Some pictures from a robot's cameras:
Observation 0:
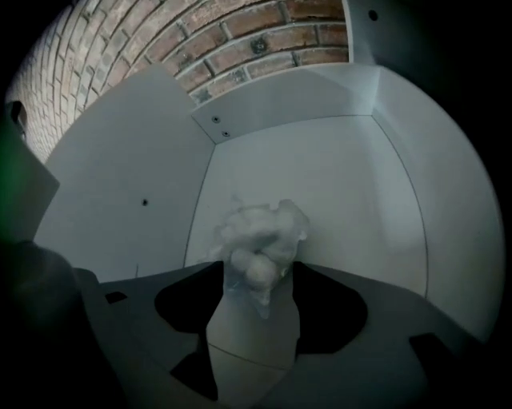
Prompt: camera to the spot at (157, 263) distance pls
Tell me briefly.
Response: It's 0.116 m away.

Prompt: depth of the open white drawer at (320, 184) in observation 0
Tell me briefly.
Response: Somewhere near 0.112 m.

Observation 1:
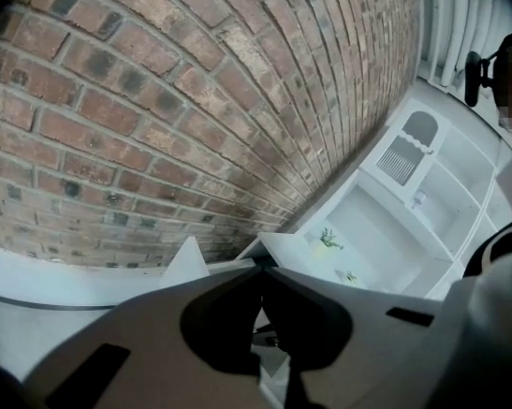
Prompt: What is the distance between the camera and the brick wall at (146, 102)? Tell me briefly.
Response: It's roughly 0.171 m from the lens.

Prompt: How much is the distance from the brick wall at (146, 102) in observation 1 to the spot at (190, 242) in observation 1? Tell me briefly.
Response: Looks like 0.273 m.

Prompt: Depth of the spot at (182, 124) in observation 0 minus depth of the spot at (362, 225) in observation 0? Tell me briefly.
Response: Estimated 0.066 m.

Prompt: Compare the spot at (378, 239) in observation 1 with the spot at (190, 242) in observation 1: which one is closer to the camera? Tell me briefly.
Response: It's the spot at (190, 242) in observation 1.

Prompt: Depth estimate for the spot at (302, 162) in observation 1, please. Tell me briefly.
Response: Close to 0.559 m.

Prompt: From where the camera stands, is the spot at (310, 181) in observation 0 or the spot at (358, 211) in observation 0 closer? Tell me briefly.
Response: the spot at (358, 211) in observation 0

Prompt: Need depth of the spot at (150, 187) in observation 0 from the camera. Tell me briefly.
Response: The spot at (150, 187) in observation 0 sits about 0.117 m away.

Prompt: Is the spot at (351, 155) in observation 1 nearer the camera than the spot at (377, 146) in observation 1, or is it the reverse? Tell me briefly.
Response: The spot at (377, 146) in observation 1 is nearer the lens.

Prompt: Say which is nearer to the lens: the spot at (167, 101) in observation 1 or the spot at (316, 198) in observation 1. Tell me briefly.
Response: The spot at (167, 101) in observation 1 is the nearer one.

